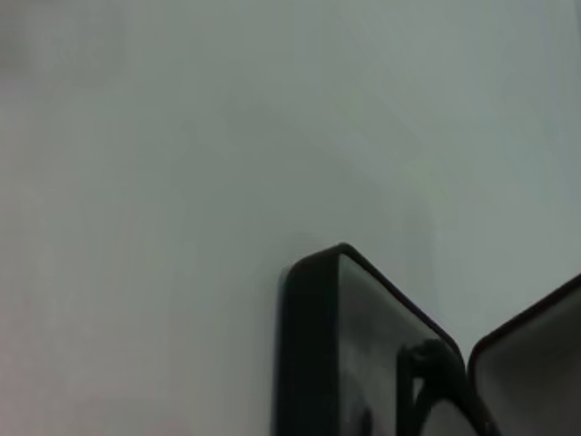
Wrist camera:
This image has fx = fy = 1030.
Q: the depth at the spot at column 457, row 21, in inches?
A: 15.5 in.
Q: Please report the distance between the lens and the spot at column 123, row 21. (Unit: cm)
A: 20.9 cm.
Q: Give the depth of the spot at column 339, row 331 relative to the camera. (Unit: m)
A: 0.216 m.
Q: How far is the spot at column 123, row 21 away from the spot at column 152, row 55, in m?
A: 0.009 m.
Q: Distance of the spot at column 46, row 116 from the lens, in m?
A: 0.182 m.
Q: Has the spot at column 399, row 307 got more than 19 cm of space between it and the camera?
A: Yes.
